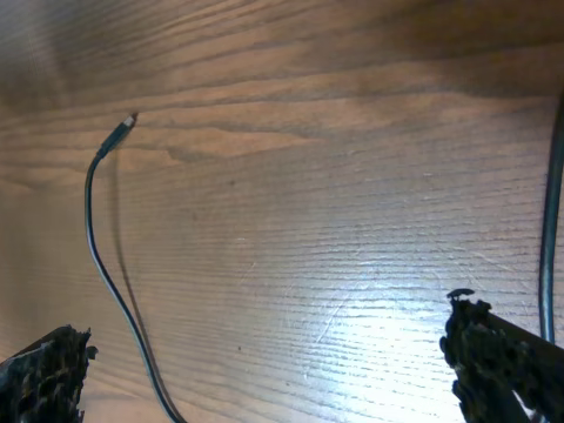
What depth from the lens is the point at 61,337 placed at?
0.085 metres

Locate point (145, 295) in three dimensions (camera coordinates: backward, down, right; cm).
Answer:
(-28.0, 6.3, -10.3)

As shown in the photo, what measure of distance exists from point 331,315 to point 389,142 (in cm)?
9.9

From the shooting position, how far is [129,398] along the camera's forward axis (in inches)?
11.88

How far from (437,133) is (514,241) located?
0.059 metres

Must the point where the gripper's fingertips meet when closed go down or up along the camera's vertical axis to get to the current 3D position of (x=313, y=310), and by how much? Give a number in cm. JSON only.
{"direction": "down", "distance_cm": 2.3}

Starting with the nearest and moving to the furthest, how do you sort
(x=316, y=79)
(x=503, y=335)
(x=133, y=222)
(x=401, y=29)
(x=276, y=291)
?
(x=503, y=335) < (x=401, y=29) < (x=316, y=79) < (x=276, y=291) < (x=133, y=222)

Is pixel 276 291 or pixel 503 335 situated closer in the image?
pixel 503 335

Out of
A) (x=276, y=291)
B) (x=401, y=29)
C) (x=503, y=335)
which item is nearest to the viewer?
(x=503, y=335)

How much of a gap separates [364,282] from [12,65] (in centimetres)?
34.9

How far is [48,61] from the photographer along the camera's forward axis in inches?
11.67

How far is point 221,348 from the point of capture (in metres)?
0.255

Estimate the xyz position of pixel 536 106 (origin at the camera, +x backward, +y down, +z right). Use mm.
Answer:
(-168, -44, 107)

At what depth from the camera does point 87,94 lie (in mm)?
282

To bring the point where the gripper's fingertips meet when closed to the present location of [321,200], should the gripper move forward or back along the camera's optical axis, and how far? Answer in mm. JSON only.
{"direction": "forward", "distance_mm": 119}

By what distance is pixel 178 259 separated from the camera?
0.858 ft

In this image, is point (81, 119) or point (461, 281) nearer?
point (461, 281)

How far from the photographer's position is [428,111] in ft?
0.608

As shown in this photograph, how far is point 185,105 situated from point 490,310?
0.206m

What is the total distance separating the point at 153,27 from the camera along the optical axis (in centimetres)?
24.8

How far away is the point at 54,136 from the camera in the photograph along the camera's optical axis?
0.305m

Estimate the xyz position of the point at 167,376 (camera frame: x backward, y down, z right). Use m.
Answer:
(-0.279, 0.124, -0.086)

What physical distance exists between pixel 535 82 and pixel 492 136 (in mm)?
26

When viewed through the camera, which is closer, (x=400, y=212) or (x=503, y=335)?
(x=503, y=335)

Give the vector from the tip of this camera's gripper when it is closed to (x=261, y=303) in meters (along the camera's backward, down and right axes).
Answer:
(-0.142, 0.023, -0.005)

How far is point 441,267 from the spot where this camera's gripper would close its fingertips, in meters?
0.129

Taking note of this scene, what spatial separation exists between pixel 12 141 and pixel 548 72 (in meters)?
0.396
